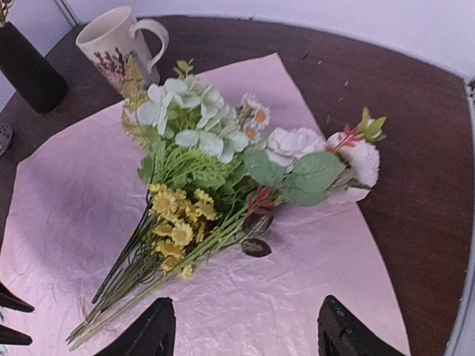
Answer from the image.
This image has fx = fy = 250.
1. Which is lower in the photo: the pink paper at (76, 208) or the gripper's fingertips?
the gripper's fingertips
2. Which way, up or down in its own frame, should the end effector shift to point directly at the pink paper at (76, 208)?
down
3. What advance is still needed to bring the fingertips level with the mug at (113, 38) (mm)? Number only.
252
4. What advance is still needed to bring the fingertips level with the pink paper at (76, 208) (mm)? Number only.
199
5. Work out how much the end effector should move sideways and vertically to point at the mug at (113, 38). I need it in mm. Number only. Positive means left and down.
170, -145
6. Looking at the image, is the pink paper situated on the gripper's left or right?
left
